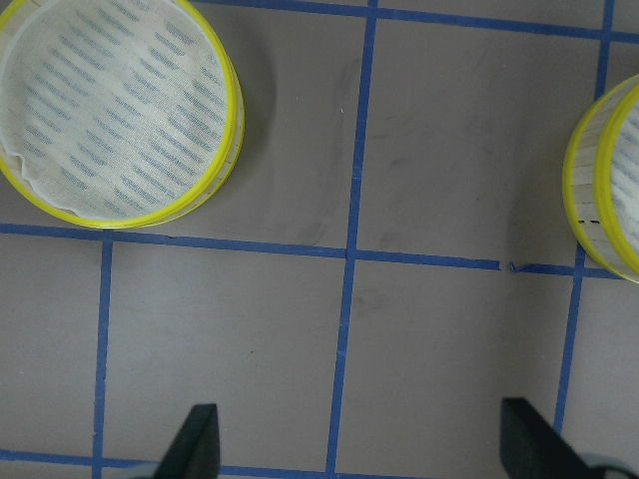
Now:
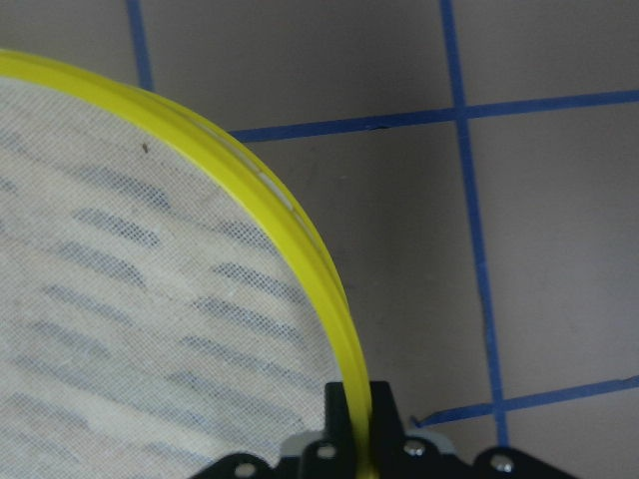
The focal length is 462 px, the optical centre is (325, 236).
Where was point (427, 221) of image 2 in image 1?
[559, 115]
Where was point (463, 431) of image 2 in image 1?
[545, 284]
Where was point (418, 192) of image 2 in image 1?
[558, 91]
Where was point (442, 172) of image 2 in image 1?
[580, 80]
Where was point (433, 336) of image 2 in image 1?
[541, 205]
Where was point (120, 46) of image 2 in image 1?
out of view
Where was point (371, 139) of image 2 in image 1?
[533, 41]
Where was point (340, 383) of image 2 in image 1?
moved
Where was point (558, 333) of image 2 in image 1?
out of view
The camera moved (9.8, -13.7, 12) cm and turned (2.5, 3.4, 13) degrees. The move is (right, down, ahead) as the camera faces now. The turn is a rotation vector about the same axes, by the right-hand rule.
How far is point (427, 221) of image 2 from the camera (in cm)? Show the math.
Same point in image 1: (559, 115)
Lens distortion: small
Corrected for the turn = (559, 115) rotated by (-2.5, -3.4, -13) degrees = (494, 95)
Parallax in y = 95 - 221 = -126 px
Pixels from centre = 95 - 236 = -141 px
Depth = (focal length * move down - pixels from centre * move ahead) / parallax = (462 * (-13.7) - (-141) * 12) / (-126) = (-6329.4 - (-1692)) / (-126) = -4637.4 / (-126) = 36.8 cm
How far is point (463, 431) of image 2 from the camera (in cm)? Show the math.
Same point in image 1: (545, 284)
Lens distortion: small
Corrected for the turn = (545, 284) rotated by (-2.5, -3.4, -13) degrees = (520, 256)
Parallax in y = 256 - 431 = -175 px
Pixels from centre = 256 - 236 = 20 px
Depth = (focal length * move down - pixels from centre * move ahead) / parallax = (462 * (-13.7) - 20 * 12) / (-175) = (-6329.4 - 240) / (-175) = -6569.4 / (-175) = 37.5 cm
